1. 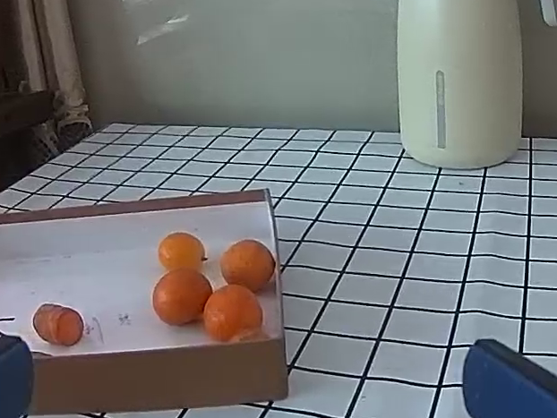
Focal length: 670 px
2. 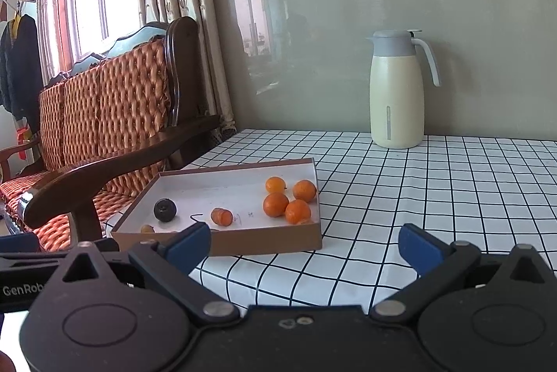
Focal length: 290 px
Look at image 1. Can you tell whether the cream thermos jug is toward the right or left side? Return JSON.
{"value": "right"}
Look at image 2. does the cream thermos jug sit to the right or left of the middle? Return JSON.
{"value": "right"}
